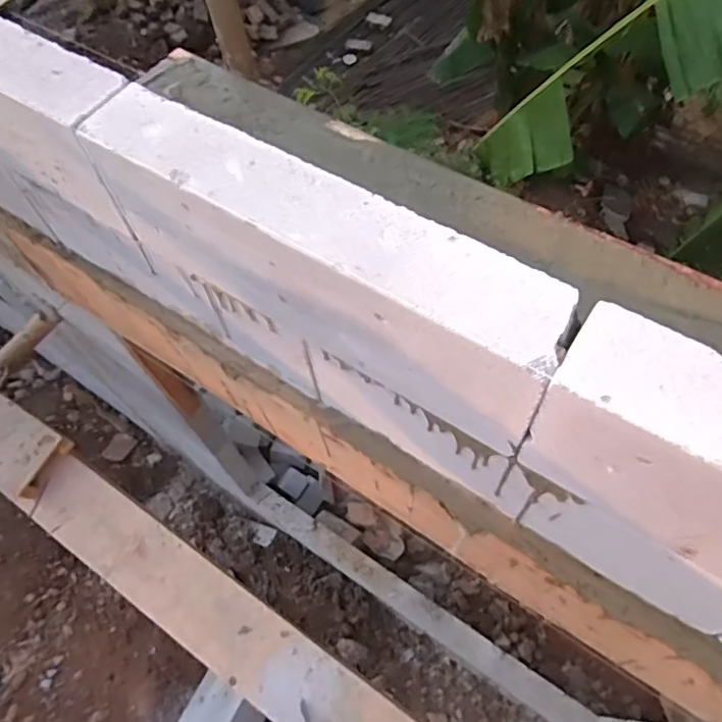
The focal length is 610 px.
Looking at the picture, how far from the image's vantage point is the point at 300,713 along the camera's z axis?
1333 mm

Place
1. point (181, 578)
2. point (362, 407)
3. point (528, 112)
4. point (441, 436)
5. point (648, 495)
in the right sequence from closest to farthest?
point (648, 495) → point (441, 436) → point (362, 407) → point (181, 578) → point (528, 112)

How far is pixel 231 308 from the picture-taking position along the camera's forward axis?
0.869 meters

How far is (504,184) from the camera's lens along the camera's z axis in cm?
223.3

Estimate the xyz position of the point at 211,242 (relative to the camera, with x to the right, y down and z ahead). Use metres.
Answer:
(-0.179, -0.143, 0.728)

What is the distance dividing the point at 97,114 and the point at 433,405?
20.68 inches

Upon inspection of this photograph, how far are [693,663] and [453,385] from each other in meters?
0.536

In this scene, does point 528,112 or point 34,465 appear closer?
point 34,465

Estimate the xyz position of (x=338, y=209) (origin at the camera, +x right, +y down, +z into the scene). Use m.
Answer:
(-0.023, -0.155, 0.621)

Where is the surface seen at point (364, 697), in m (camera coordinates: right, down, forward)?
(0.008, 0.749, 1.353)

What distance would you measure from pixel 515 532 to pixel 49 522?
4.186ft

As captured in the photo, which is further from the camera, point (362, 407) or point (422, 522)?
point (422, 522)

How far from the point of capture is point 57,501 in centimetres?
156.9

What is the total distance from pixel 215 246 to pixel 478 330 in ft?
1.169

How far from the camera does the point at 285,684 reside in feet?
4.458

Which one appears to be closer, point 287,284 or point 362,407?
point 287,284

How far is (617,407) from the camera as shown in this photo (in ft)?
1.628

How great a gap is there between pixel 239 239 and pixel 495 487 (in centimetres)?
44.7

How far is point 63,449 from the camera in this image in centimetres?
161.6

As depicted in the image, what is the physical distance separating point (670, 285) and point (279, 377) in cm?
70.3

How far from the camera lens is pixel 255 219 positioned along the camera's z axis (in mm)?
625

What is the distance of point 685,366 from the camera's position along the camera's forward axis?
0.510 m

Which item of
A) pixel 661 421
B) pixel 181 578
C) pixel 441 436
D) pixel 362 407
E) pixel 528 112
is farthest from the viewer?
pixel 528 112
